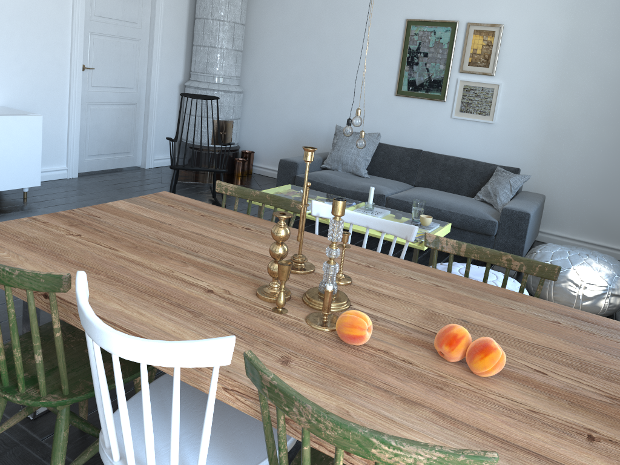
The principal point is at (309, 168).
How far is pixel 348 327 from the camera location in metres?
1.28

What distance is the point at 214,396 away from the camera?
106cm

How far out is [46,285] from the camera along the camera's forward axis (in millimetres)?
1253

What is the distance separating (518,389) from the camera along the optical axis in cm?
120

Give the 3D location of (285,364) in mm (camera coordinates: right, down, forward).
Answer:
(-54, 432, 1180)

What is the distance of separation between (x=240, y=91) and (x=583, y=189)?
3.91m

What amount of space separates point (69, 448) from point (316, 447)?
124cm

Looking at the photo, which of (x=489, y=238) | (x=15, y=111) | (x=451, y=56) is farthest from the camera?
(x=15, y=111)

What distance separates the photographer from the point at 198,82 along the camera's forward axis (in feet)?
20.9

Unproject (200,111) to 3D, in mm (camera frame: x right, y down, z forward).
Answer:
(-1312, -690, 6365)

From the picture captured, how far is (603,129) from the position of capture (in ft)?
16.0

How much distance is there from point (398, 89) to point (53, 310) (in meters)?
4.93

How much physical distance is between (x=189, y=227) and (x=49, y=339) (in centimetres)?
61

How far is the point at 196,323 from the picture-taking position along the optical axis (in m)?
1.31

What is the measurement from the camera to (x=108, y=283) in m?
1.48

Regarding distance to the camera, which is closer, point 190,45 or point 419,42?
point 419,42

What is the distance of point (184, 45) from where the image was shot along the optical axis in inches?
258

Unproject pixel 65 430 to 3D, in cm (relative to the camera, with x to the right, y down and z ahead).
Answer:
(-66, 71, 144)

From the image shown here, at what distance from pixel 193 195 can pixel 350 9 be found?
270 centimetres

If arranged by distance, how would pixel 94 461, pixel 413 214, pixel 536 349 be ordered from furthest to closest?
1. pixel 413 214
2. pixel 94 461
3. pixel 536 349

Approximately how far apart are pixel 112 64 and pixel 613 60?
195 inches

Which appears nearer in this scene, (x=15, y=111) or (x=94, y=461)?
(x=94, y=461)
